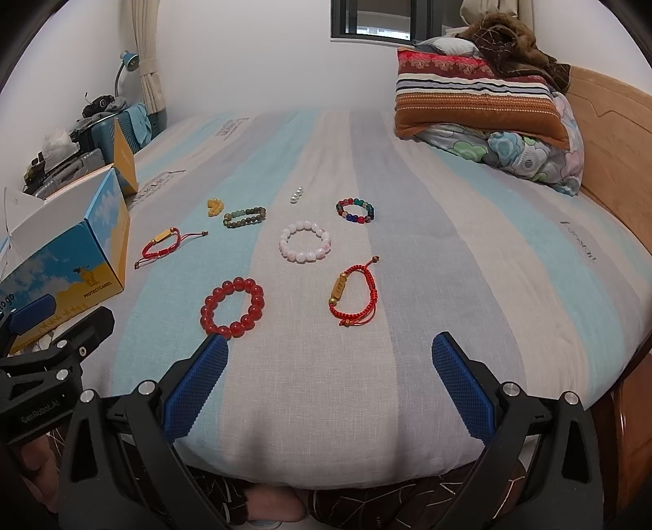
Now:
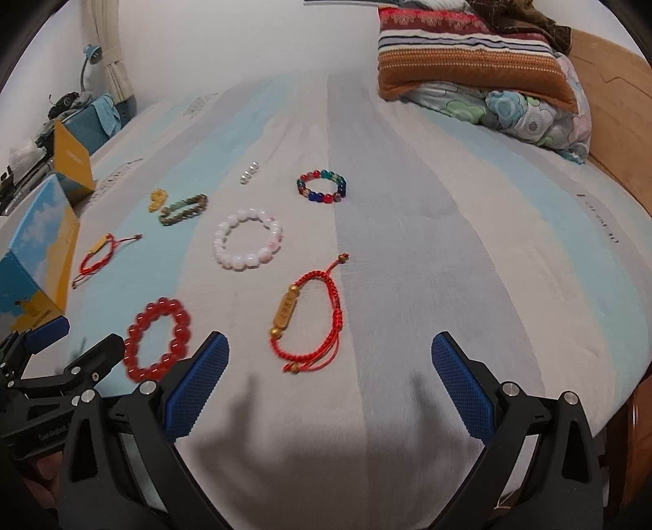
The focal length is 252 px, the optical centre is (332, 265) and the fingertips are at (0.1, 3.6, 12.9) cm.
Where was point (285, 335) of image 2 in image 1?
[338, 303]
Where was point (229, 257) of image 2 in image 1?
[293, 253]
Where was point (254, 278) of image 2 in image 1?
[312, 269]
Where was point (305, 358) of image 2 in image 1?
[354, 316]
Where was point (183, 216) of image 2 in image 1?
[246, 222]
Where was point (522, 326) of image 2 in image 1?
[504, 315]
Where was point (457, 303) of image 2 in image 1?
[455, 294]
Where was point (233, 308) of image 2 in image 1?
[299, 286]
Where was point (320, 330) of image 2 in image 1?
[362, 301]
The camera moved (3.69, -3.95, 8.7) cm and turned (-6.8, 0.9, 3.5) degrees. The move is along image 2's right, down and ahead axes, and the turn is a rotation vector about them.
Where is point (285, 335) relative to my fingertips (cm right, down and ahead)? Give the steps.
Match in image 1: (338, 303)
Lens distortion: small
Without the rotation = (338, 303) rotated by (6.8, -0.9, -3.5) degrees = (335, 273)
Parallax in y = 273 − 335 = -62 px
Pixels from centre = 273 − 265 = 8 px
Depth = (focal length × move down − pixels from centre × move ahead) ÷ parallax = (252 × (-3.95) − 8 × 8.7) ÷ (-62) = (-995.4 − 69.6) ÷ (-62) = -1065 ÷ (-62) = 17.2 cm
Right of the camera ≈ -3.4 cm
Down from the camera ≈ 4.9 cm
From the fingertips = (right, down, depth) − fingertips = (-3.4, 4.9, 17.2) − (0.1, 3.6, 12.9) = (-3.5, 1.3, 4.3) cm
Is that point where the fingertips would close? no
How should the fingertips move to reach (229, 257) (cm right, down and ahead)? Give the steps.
Match in image 1: (293, 253)
Lens distortion: too large to triangulate
Depth ≈ 20.4 cm
Right of the camera ≈ -8.9 cm
Down from the camera ≈ -0.7 cm
From the fingertips = (right, down, depth) − fingertips = (-8.9, -0.7, 20.4) − (0.1, 3.6, 12.9) = (-9.0, -4.3, 7.5) cm
Is that point where the fingertips would close? no
